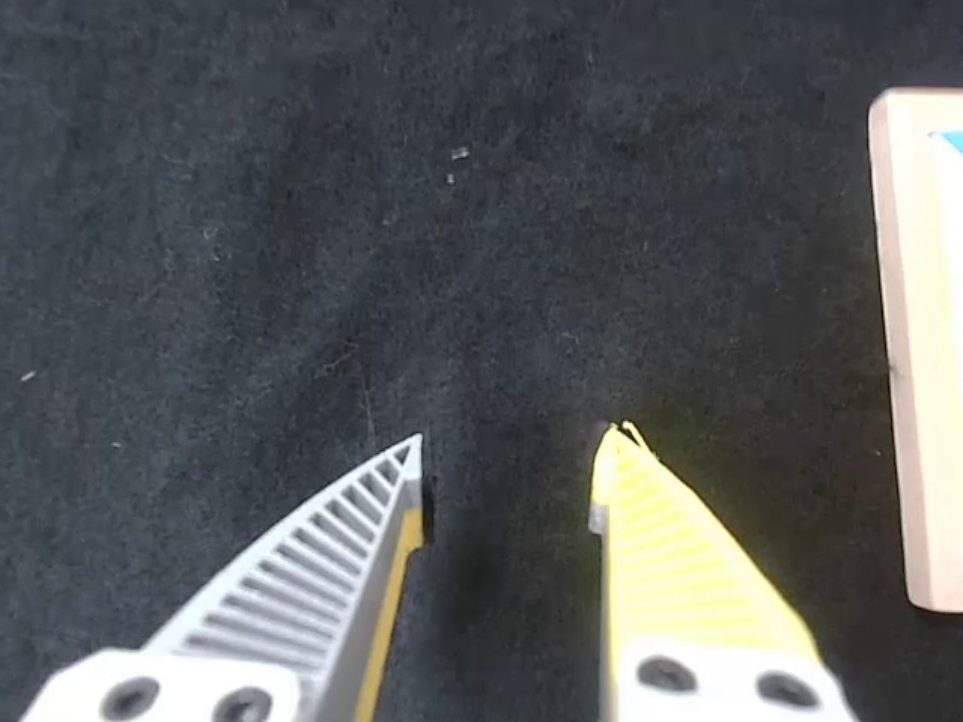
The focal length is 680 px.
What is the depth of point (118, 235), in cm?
15.6
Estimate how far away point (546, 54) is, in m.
0.165
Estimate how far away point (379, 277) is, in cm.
15.7
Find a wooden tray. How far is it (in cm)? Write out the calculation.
Pixel: (906, 391)
Endpoints: (915, 89), (915, 605)
Size in the image = 605 - 89 = 516 px
Actual size: about 12.1 cm
Depth = focal length * actual size / size in the image = 680 * 12.1 / 516 = 15.9 cm
